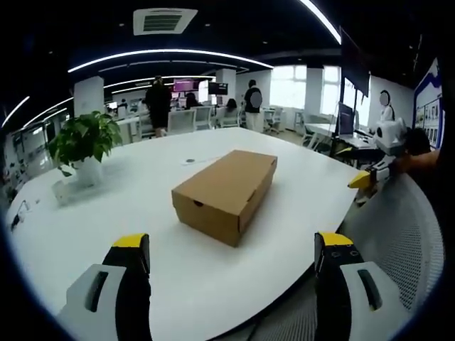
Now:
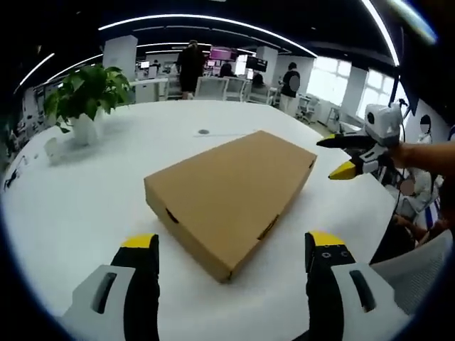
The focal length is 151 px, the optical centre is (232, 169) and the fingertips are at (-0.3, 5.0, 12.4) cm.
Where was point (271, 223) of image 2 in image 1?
[252, 193]
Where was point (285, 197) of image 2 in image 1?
[258, 181]
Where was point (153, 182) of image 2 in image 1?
[180, 190]
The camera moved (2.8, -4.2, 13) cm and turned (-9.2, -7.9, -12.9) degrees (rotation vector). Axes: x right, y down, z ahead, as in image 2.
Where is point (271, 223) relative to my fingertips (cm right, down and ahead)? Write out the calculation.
Match in image 1: (252, 193)
Lens distortion: small
With the camera's turn undone = (252, 193) rotated by (9.2, 7.9, 12.9) degrees = (270, 175)
Parallax in y = 175 − 223 = -48 px
Pixels from centre = 175 − 169 = 6 px
Depth = (focal length × move down − pixels from centre × move ahead) / parallax = (151 × (-4.2) − 6 × 13) / (-48) = (-634.2 − 78) / (-48) = -712.2 / (-48) = 14.8 cm
Right of the camera ≈ 4.1 cm
Down from the camera ≈ 5.7 cm
Offset = (right, down, depth) − fingertips = (4.1, 5.7, 14.8) − (-0.3, 5.0, 12.4) = (4.4, 0.7, 2.4) cm
Between the fingers? no
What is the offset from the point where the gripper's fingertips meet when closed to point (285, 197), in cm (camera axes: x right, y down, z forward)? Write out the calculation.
Match in image 1: (258, 181)
Lens distortion: small
With the camera's turn undone = (258, 181) rotated by (9.2, 7.9, 12.9) degrees = (279, 165)
Parallax in y = 165 − 197 = -32 px
Pixels from centre = 165 − 169 = -4 px
Depth = (focal length × move down − pixels from centre × move ahead) / parallax = (151 × (-4.2) − (-4) × 13) / (-32) = (-634.2 − (-52)) / (-32) = -582.2 / (-32) = 18.2 cm
Right of the camera ≈ 6.7 cm
Down from the camera ≈ 3.6 cm
Offset = (right, down, depth) − fingertips = (6.7, 3.6, 18.2) − (-0.3, 5.0, 12.4) = (7.0, -1.4, 5.8) cm
Between the fingers? no
